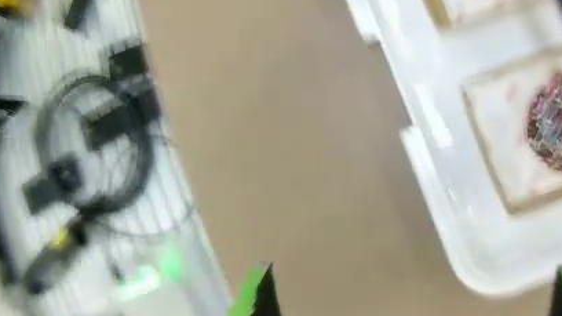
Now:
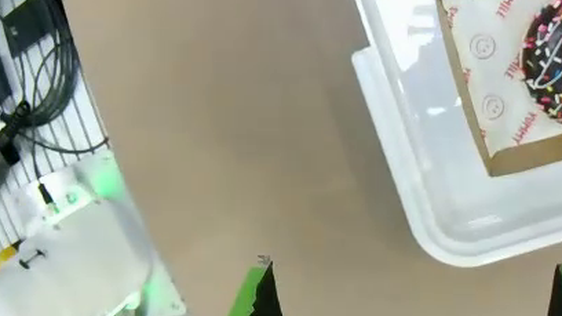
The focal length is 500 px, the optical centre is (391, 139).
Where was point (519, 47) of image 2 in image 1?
[524, 123]
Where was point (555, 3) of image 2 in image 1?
[547, 87]
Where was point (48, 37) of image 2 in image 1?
[124, 136]
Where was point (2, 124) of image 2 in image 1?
[74, 210]
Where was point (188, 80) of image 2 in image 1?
[270, 161]
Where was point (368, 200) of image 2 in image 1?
[417, 250]
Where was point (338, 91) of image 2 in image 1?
[391, 165]
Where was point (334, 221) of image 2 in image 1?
[389, 269]
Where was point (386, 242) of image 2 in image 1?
[432, 284]
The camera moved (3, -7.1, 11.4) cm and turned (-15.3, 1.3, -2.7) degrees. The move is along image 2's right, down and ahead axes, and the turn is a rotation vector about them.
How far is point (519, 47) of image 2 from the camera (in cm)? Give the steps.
In image 1: (524, 123)
Lens distortion: small
Without the rotation = (524, 123) rotated by (15.3, -1.3, 2.7) degrees = (521, -8)
Disparity in y = -8 - 47 = -55 px
Pixels from centre = -8 - 139 = -147 px
Depth = (focal length * move down - pixels from centre * move ahead) / disparity = (500 * (-7.1) - (-147) * 11.4) / (-55) = (-3550 - (-1675.8)) / (-55) = -1874.2 / (-55) = 34.1 cm
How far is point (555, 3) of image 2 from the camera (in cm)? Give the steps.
In image 1: (547, 87)
Lens distortion: too large to triangulate
Estimated depth: about 31.3 cm
